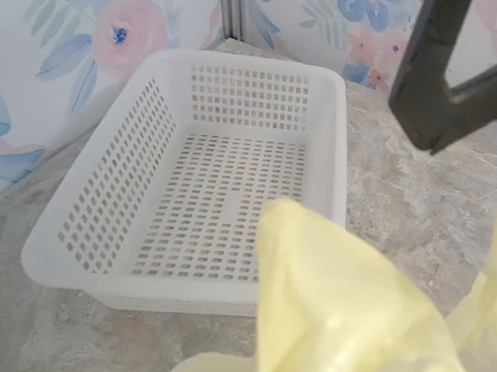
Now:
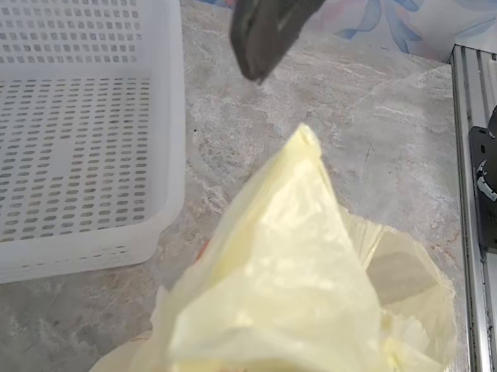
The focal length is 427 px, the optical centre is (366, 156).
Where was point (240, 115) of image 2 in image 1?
[380, 190]
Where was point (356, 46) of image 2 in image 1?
[491, 136]
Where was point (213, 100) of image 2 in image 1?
[357, 173]
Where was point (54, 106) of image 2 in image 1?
[229, 160]
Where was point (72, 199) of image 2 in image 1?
[235, 246]
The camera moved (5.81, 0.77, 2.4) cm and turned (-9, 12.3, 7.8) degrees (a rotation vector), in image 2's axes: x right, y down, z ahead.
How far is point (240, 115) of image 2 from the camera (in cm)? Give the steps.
Match in image 1: (380, 190)
Lens distortion: small
Without the rotation = (380, 190) rotated by (9, -12.3, -7.8) degrees = (288, 127)
Parallax in x = 288 - 240 = 48 px
Pixels from centre = 288 - 366 = -78 px
Depth = (focal length * move right - pixels from centre * move ahead) / parallax = (427 * 5.81 - (-78) * 2.4) / 48 = (2480.87 - (-187.2)) / 48 = 2668.07 / 48 = 55.6 cm
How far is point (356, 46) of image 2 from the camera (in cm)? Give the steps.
Match in image 1: (491, 136)
Lens distortion: small, but non-square pixels can throw off triangulation
Depth ≈ 70.7 cm
